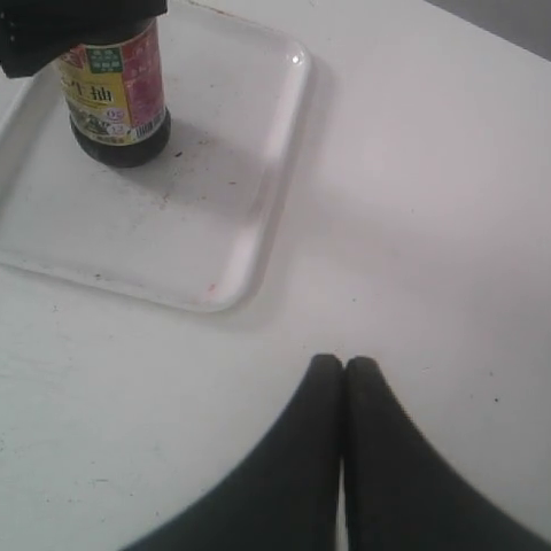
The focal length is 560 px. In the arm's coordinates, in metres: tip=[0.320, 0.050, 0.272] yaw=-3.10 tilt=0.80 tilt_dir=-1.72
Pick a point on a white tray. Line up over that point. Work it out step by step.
White tray: pixel (168, 232)
Spot straight below the gripper: (250, 472)
Gap right in the image ≈ -0.072 m
Gap up in the image ≈ 0.162 m
Image right, in the arm's axes = (cos(yaw), sin(yaw)) = (cos(-3.10), sin(-3.10)) = (-0.999, -0.042)
Image up, in the arm's axes = (-sin(yaw), cos(yaw)) = (0.042, -0.999)
Move = gap right × image right + gap up × image up = -0.072 × (-0.999, -0.042) + 0.162 × (0.042, -0.999) = (0.079, -0.159) m
New position = tip + move = (0.320, 0.050) + (0.079, -0.159) = (0.399, -0.109) m
Length of the move = √(0.079² + (-0.159)²) = 0.178 m
Lined up to begin with (within 0.02 m)? 0.178 ≥ 0.02, so no
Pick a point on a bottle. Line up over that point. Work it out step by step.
Bottle: pixel (111, 74)
Spot straight below the gripper: (250, 472)
Gap right in the image ≈ -0.102 m
Gap up in the image ≈ 0.204 m
Image right, in the arm's axes = (cos(yaw), sin(yaw)) = (cos(-3.10), sin(-3.10)) = (-0.999, -0.042)
Image up, in the arm's axes = (-sin(yaw), cos(yaw)) = (0.042, -0.999)
Move = gap right × image right + gap up × image up = -0.102 × (-0.999, -0.042) + 0.204 × (0.042, -0.999) = (0.110, -0.200) m
New position = tip + move = (0.320, 0.050) + (0.110, -0.200) = (0.430, -0.150) m
Length of the move = √(0.110² + (-0.200)²) = 0.228 m
Lined up to begin with (within 0.02 m)? 0.228 ≥ 0.02, so no
